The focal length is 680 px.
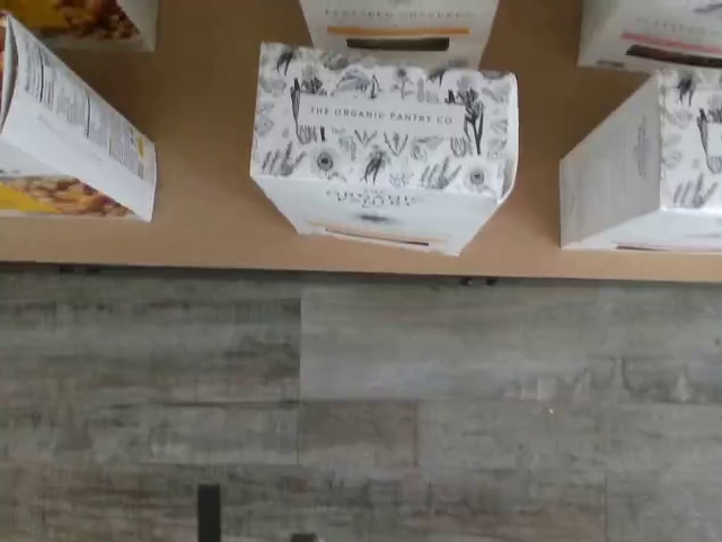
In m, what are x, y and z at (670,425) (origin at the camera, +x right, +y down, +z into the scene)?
(0.240, 0.113, 0.549)

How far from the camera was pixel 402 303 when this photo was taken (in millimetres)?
566

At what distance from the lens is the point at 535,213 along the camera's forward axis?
1.629ft

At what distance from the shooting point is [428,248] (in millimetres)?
475

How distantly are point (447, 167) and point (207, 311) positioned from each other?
0.318 meters

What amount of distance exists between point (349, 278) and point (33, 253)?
0.785 feet

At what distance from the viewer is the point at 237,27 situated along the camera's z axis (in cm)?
51.2

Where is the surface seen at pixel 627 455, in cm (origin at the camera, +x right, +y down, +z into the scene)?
(20.5, 13.7, 54.7)

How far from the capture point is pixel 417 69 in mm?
312

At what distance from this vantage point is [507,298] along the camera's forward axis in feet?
1.849

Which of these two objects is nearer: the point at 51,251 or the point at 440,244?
the point at 440,244

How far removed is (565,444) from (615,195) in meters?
0.249

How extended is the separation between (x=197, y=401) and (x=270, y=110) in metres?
0.316

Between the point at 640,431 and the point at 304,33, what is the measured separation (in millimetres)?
407

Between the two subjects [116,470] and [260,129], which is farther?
[116,470]

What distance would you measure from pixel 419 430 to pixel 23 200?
333 mm

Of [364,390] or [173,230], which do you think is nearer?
[173,230]

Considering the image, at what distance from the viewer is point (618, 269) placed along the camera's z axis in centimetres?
49.2

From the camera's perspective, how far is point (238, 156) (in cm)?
50.2

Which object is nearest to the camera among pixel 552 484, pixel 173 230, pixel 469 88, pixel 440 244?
pixel 469 88

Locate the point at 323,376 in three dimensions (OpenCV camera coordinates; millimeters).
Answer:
(-39, 77, 561)

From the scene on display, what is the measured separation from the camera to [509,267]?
495mm

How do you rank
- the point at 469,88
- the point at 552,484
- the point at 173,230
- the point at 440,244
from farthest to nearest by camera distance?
the point at 552,484
the point at 173,230
the point at 440,244
the point at 469,88
